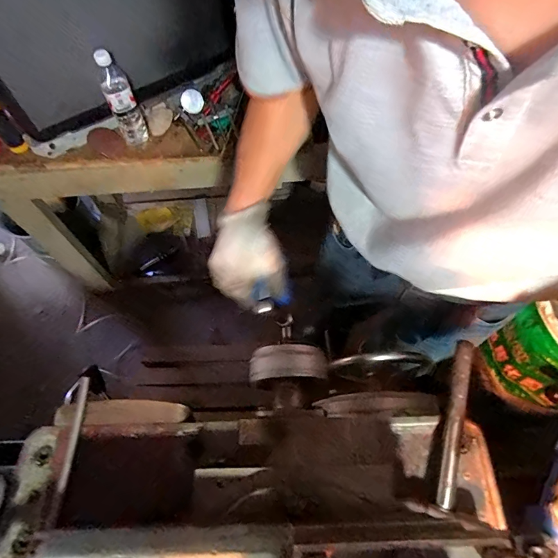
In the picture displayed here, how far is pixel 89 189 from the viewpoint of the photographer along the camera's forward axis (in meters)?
1.02

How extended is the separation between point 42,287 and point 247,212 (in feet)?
5.14

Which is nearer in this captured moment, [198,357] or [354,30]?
[354,30]

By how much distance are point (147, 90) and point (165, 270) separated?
789mm

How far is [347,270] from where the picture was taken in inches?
25.37

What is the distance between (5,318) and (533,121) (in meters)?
1.85

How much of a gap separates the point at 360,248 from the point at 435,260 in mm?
131

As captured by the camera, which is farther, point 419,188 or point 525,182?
point 419,188

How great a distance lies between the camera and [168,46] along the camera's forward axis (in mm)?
1012

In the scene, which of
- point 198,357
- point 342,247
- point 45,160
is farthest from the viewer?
point 198,357

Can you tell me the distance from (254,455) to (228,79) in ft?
3.12

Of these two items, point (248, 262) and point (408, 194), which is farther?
point (248, 262)

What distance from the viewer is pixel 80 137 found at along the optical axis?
3.042ft

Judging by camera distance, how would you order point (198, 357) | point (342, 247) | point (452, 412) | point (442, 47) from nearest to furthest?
point (442, 47)
point (452, 412)
point (342, 247)
point (198, 357)

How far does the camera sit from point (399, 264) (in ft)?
1.30

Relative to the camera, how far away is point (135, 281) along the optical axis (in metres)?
1.50

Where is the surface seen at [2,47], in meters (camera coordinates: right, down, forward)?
(-0.607, -0.509, 0.787)

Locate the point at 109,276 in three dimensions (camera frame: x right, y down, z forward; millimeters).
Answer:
(-707, -9, 1491)

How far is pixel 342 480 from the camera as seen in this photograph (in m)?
0.35

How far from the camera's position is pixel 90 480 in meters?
0.40

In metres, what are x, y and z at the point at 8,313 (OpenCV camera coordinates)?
(-1.139, 0.147, 1.507)

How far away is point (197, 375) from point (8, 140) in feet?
2.95

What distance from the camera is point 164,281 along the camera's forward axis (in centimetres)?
150.3
